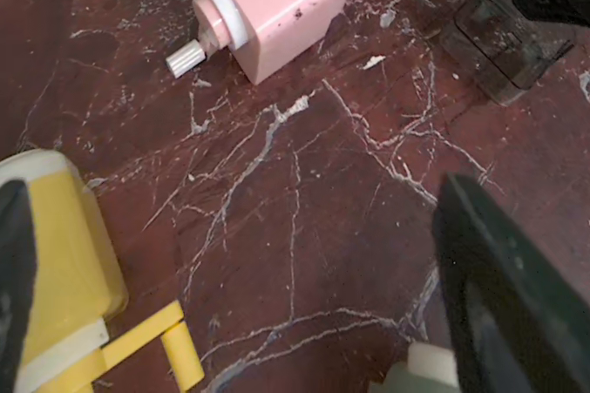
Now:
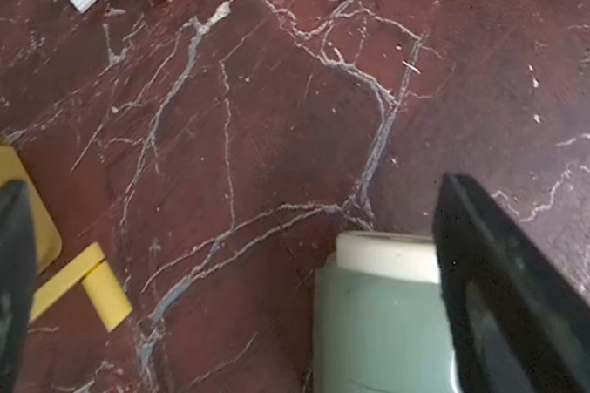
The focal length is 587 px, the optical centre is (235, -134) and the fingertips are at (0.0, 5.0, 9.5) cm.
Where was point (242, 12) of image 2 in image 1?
[319, 109]
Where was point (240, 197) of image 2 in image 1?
[300, 291]
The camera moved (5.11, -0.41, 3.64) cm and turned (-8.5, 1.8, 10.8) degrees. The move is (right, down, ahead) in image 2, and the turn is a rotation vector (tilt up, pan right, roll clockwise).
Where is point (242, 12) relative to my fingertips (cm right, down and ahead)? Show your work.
Match in image 1: (319, 109)
Lens distortion: small
With the camera's turn undone = (319, 109) rotated by (8.5, -1.8, -10.8) degrees = (331, -5)
Disparity in x = 331 - 242 = 89 px
Pixels from centre = 331 - 235 = 96 px
Depth = (focal length * move right - pixels from centre * move ahead) / disparity = (587 * 5.11 - 96 * 3.64) / 89 = (2999.57 - 349.44) / 89 = 2650.13 / 89 = 29.8 cm
Right of the camera: about 0.4 cm
Down from the camera: about 7.0 cm
From the fingertips = (right, down, depth) - fingertips = (0.4, 7.0, 29.8) - (0.0, 5.0, 9.5) = (0.4, 2.0, 20.3) cm
Would closing now pinch that exact spot? no
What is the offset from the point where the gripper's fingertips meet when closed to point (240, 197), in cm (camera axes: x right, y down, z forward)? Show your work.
Match in image 1: (300, 291)
Lens distortion: small
With the camera's turn undone = (300, 291) rotated by (8.5, -1.8, -10.8) degrees = (340, 154)
Disparity in x = 340 - 240 = 100 px
Pixels from centre = 340 - 235 = 105 px
Depth = (focal length * move right - pixels from centre * move ahead) / disparity = (587 * 5.11 - 105 * 3.64) / 100 = (2999.57 - 382.2) / 100 = 2617.37 / 100 = 26.2 cm
Right of the camera: about 0.2 cm
Down from the camera: about 13.9 cm
From the fingertips = (right, down, depth) - fingertips = (0.2, 13.9, 26.2) - (0.0, 5.0, 9.5) = (0.2, 8.9, 16.7) cm
Would closing now pinch that exact spot? no
